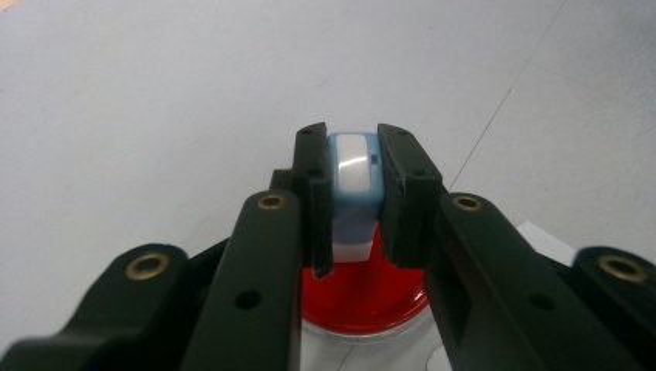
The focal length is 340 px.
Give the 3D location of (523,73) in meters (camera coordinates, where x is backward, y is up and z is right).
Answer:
(-0.188, 0.063, 0.110)

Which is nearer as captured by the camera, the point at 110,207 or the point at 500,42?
the point at 110,207

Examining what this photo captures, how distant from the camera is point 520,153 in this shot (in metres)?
0.162

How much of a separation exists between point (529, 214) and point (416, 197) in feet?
0.310

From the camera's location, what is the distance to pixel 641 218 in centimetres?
14.6

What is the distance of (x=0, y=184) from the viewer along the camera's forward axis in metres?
0.154

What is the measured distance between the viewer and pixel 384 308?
116mm

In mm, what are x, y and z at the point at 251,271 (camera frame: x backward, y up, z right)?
(-58, -15, -13)

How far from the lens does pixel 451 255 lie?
0.070 m

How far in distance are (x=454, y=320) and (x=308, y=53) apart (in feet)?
0.550

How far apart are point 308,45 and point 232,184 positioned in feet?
0.324

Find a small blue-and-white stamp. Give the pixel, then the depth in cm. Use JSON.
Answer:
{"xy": [353, 173], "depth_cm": 9.7}

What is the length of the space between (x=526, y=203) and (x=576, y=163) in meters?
0.037

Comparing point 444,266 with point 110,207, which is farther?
point 110,207

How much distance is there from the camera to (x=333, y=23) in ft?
0.681

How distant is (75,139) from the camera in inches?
6.53

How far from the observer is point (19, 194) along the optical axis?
5.96 inches

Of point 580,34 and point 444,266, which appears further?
point 580,34
